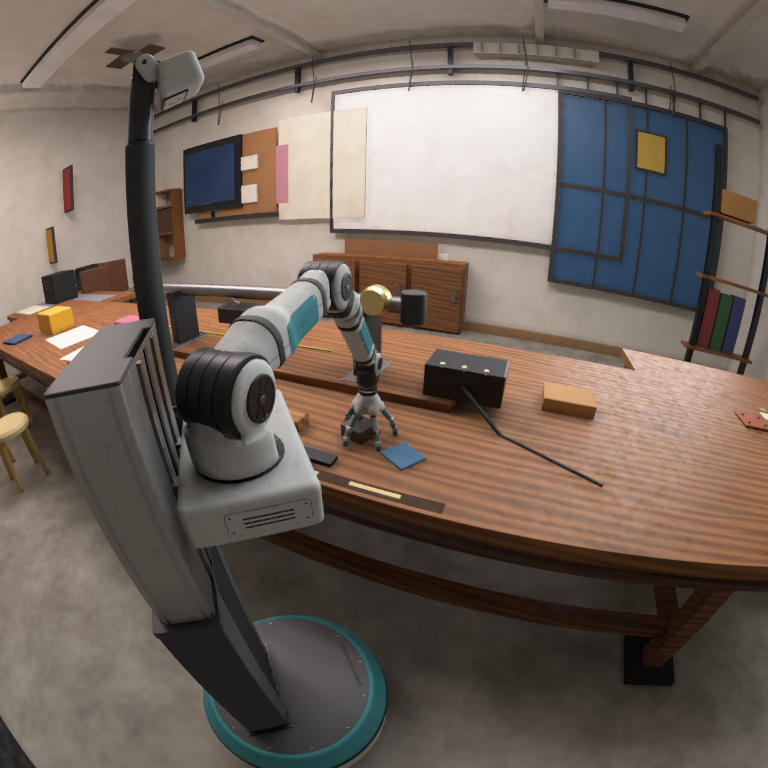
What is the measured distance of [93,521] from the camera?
1692 mm

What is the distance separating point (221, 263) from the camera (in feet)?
19.88

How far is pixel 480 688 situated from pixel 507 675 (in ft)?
0.40

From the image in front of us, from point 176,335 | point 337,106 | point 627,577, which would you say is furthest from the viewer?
point 337,106

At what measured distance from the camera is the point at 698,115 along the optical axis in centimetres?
267.9

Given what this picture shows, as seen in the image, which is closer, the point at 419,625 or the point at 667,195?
the point at 419,625

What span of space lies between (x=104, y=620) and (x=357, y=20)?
5.74 m

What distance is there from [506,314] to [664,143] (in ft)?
9.98

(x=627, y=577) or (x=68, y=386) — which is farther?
(x=627, y=577)

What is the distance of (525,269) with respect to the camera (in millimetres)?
4392

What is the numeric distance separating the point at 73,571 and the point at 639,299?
5.77 m

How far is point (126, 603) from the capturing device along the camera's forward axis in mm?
1284

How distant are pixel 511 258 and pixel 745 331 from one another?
3.29 metres

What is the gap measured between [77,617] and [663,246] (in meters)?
5.92

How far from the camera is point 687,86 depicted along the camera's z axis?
8.420ft

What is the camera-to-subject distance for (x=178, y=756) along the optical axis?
2.407ft

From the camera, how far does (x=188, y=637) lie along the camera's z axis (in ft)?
1.57

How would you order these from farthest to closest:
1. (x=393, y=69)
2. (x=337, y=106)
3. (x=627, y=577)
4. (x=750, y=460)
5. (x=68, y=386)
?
(x=337, y=106)
(x=393, y=69)
(x=750, y=460)
(x=627, y=577)
(x=68, y=386)

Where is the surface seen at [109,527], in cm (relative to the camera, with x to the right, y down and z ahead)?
(-34.4, 18.0, 37.4)

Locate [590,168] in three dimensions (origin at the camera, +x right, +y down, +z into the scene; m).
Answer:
(2.377, -2.481, 3.509)

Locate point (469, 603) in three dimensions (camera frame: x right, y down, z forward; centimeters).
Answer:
(31.6, 81.1, 124.2)

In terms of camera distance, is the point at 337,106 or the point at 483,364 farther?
the point at 337,106

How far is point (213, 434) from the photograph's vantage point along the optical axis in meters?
0.46
